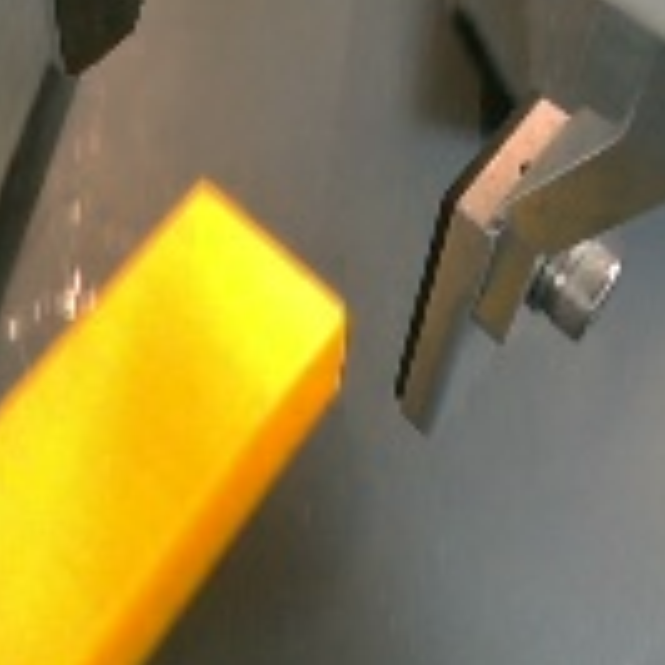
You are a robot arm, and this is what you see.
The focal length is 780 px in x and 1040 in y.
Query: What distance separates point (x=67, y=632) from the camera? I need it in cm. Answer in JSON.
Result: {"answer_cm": 14.5}
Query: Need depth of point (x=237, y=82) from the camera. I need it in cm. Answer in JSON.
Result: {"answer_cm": 25.3}
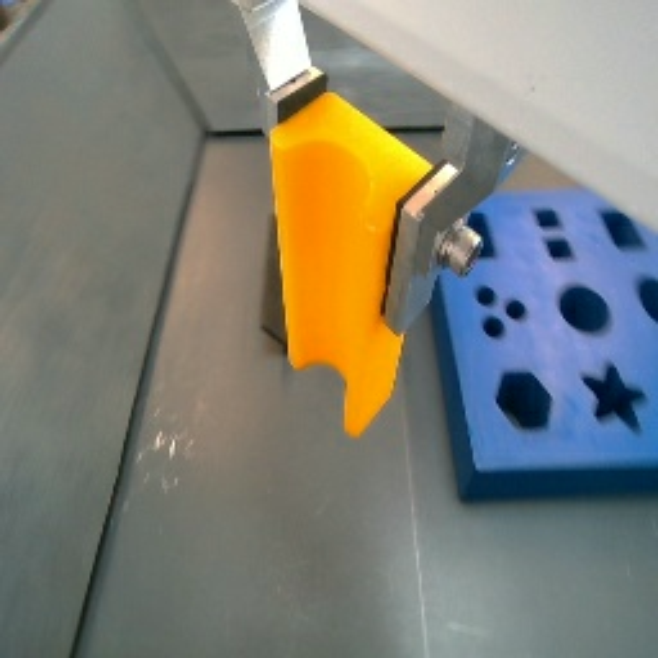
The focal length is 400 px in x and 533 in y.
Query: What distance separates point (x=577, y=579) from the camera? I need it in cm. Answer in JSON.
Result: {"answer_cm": 29.4}
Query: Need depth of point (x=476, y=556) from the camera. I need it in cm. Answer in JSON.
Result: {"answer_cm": 30.5}
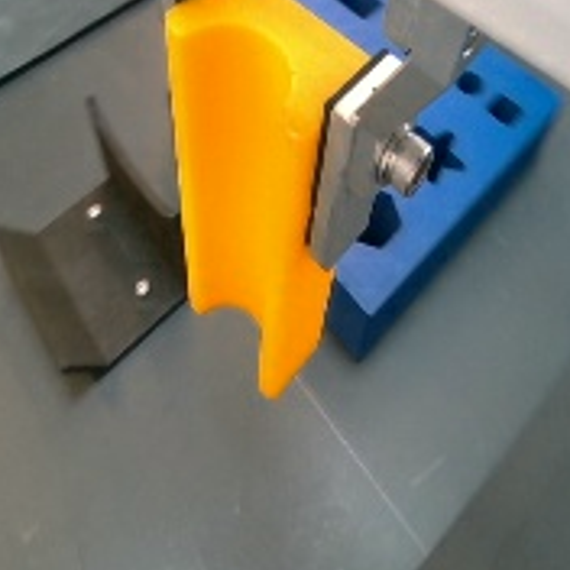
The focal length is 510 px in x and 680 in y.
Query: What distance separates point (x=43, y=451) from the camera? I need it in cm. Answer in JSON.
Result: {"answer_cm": 33.2}
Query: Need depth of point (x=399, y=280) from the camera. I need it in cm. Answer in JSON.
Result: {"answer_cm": 34.2}
